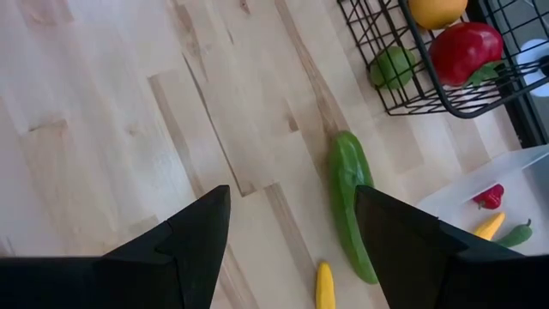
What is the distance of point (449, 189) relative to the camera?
339 millimetres

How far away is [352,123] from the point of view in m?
0.326

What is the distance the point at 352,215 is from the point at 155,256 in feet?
0.828

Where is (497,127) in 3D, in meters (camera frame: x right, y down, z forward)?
(0.294, -0.032, 0.359)

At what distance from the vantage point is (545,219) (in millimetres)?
358

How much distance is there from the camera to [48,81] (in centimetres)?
27.4

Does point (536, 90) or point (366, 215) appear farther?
point (536, 90)

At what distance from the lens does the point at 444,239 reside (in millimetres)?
66

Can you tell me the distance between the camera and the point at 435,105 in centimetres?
31.8

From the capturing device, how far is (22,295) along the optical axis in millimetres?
36

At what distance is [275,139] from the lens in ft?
1.014

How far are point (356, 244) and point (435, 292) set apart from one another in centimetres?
23.2

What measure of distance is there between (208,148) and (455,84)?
28.4cm

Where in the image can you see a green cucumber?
[352, 206]

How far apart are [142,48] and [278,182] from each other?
20.3cm

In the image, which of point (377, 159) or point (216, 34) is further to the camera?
point (377, 159)

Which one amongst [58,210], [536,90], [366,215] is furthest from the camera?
[536,90]

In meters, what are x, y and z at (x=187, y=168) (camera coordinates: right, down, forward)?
(-0.089, 0.017, 0.291)
